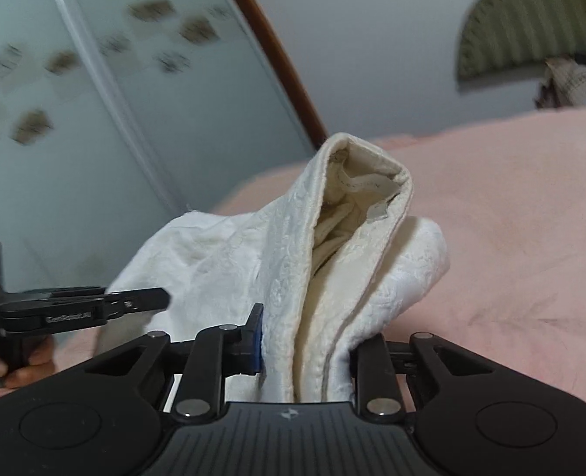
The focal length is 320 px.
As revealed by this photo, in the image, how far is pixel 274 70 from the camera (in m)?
1.442

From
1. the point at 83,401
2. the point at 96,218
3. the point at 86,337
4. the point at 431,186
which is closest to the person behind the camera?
the point at 83,401

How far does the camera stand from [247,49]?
52.60 inches

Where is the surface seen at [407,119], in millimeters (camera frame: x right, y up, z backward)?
(480, 496, -1252)

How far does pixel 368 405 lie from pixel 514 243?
0.780 feet

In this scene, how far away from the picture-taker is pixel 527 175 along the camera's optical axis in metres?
0.284

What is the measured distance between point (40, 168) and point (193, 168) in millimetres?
549

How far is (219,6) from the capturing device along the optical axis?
48.00 inches

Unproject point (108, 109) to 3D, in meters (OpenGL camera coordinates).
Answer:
(-0.598, 0.417, -0.879)

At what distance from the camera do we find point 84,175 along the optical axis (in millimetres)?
826

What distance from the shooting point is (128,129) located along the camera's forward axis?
0.933 meters

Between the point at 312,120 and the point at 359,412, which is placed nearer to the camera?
the point at 359,412

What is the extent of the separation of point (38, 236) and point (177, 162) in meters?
0.544

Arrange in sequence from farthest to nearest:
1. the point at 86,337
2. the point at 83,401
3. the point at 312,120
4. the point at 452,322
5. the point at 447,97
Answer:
the point at 312,120 → the point at 447,97 → the point at 86,337 → the point at 452,322 → the point at 83,401

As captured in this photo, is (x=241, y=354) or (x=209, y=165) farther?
(x=209, y=165)

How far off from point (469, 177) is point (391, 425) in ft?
1.172

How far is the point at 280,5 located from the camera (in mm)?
1234

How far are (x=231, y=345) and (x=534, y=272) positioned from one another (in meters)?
0.218

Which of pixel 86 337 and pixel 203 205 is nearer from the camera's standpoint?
pixel 86 337

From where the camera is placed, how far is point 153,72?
1009 mm

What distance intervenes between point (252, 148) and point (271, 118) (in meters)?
0.200

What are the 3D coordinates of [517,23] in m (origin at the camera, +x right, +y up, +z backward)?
(0.744, 0.718, -0.715)

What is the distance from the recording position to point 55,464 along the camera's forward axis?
3.4 centimetres
